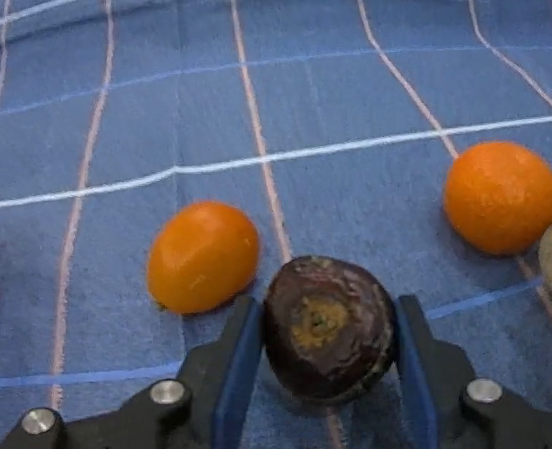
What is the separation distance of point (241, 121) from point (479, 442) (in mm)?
186

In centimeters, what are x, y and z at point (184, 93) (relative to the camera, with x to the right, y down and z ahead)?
(-5.3, -7.4, 23.8)

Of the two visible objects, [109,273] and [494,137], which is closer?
[109,273]

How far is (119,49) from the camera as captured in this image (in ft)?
0.87

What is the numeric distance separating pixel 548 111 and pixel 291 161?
0.516ft

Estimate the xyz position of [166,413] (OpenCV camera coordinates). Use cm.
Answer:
(-2.1, 3.5, 7.5)

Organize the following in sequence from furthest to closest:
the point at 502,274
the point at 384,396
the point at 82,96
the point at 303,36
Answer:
the point at 303,36 → the point at 82,96 → the point at 502,274 → the point at 384,396

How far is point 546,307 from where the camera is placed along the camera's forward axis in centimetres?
13.8

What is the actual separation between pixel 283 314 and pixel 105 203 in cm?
11.0

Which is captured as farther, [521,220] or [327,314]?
[521,220]

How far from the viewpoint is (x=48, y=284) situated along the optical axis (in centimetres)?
15.8

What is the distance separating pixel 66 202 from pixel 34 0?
19.5 cm

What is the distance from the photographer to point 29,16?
0.26 metres

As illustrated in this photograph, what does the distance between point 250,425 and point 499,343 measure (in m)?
0.09

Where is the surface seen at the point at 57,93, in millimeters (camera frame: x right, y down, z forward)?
(-143, -81, 250)

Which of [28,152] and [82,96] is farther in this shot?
[82,96]

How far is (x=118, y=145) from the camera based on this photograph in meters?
0.21

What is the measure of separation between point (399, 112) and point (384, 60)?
2.27 inches

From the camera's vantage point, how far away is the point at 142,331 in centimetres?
14.4

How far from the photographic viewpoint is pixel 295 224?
0.570ft

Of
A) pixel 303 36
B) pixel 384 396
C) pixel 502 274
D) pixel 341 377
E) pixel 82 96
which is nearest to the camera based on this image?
pixel 341 377

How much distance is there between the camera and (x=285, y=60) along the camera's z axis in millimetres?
257

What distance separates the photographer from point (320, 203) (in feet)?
0.59
